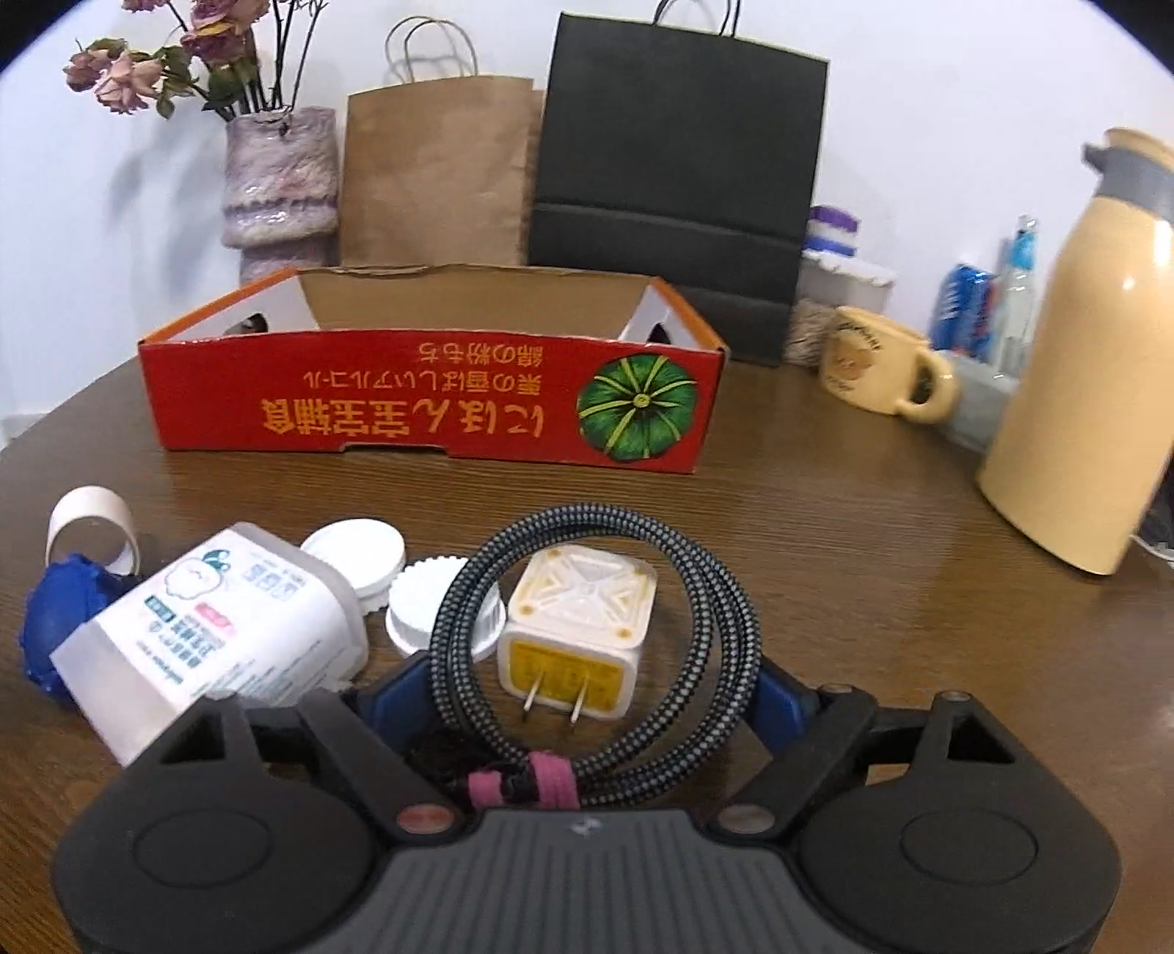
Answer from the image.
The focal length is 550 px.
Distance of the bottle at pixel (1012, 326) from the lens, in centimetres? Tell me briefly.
The distance from the camera to the bottle at pixel (1012, 326) is 50.5 centimetres.

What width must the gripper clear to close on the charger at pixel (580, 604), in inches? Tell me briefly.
The width across the charger at pixel (580, 604) works out to 1.5 inches.

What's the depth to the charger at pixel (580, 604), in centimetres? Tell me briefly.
The distance between the lens and the charger at pixel (580, 604) is 15.3 centimetres.

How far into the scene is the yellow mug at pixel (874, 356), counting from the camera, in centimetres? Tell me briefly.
The distance from the camera to the yellow mug at pixel (874, 356) is 41.3 centimetres.

